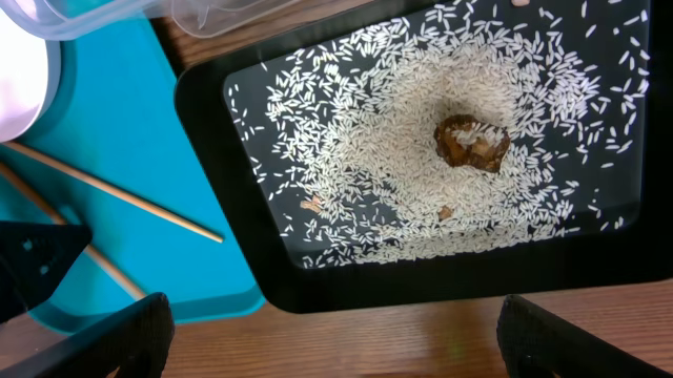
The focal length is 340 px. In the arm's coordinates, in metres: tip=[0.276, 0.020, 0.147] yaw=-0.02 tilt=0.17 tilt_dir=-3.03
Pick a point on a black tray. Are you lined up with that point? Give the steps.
Black tray: pixel (617, 257)
Where the gripper would land: (371, 142)
Gap right in the picture ≈ 0.163 m
Gap up in the picture ≈ -0.064 m
Picture right, in the arm's axes = (cos(yaw), sin(yaw)) = (cos(-0.02), sin(-0.02)) = (1.000, -0.020)
Picture up, in the arm's axes = (-sin(yaw), cos(yaw)) = (0.020, 1.000)
Move = gap right × picture right + gap up × picture up = 0.163 × (1.000, -0.020) + (-0.064) × (0.020, 1.000) = (0.162, -0.067) m
New position = tip + move = (0.276, 0.020) + (0.162, -0.067) = (0.438, -0.047) m
Length of the move = √(0.162² + (-0.067)²) = 0.175 m
Lined up (within 0.02 m)? 0.175 ≥ 0.02, so no
